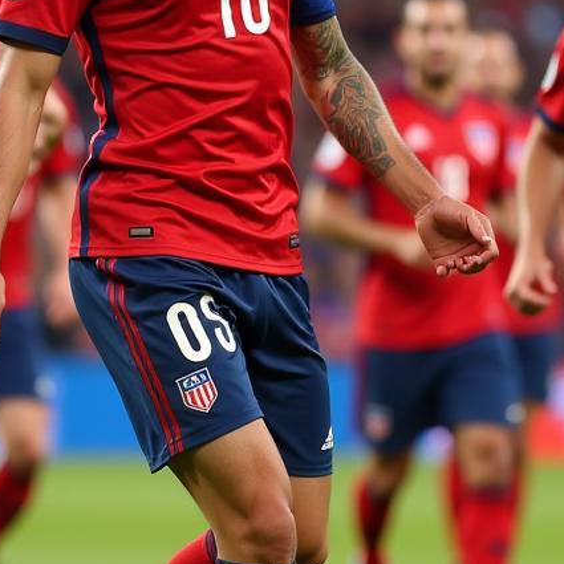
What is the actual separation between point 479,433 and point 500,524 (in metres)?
0.53

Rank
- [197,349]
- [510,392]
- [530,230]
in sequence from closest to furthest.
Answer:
[197,349], [530,230], [510,392]

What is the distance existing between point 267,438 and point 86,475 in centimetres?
3331

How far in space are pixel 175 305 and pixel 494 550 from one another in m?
8.88

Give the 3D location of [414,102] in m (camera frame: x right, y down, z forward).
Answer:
(0.55, -0.75, 20.50)

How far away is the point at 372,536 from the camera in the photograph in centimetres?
1954

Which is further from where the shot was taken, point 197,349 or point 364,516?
point 364,516

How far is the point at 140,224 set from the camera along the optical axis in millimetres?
10006

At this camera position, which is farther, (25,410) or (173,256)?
(25,410)

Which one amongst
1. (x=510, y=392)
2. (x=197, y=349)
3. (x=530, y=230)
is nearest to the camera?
(x=197, y=349)

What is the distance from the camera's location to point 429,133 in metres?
20.3

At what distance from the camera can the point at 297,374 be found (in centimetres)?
1022

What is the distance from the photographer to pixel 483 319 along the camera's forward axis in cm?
1948

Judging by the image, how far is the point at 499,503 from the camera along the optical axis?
61.5 ft

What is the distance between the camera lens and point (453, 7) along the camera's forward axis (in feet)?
65.4

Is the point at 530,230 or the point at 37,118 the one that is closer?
the point at 37,118

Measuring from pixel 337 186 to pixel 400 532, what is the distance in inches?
477

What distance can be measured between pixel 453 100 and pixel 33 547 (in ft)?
29.1

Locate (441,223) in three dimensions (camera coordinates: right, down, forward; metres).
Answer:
(0.33, -0.12, 10.17)

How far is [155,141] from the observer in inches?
396

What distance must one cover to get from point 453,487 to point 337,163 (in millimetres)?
1875

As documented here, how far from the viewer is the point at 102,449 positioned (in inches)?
1886

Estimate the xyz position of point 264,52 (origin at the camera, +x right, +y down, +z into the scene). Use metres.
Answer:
(-0.04, -0.48, 10.25)
